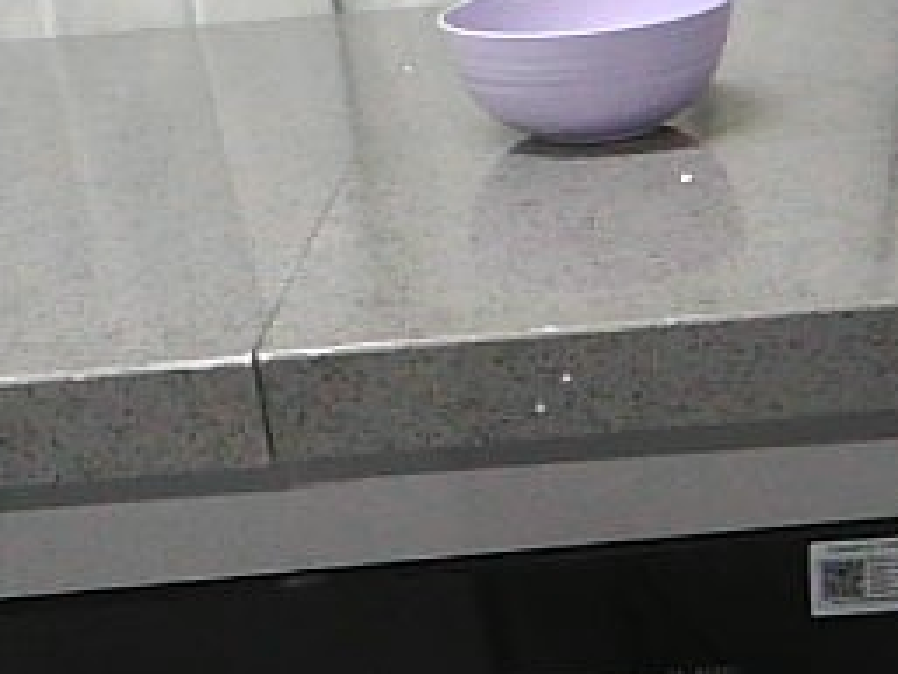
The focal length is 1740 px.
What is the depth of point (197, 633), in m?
0.625
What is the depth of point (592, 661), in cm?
63.4
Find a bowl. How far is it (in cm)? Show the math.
Location: (564, 57)
Edges: (455, 59), (718, 59)
Size in pixels = 718 − 455 = 263 px
Real size ≈ 11.3 cm
Depth = focal length × real size ÷ size in pixels = 1740 × 11.3 ÷ 263 = 74.8 cm
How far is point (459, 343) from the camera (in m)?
0.565
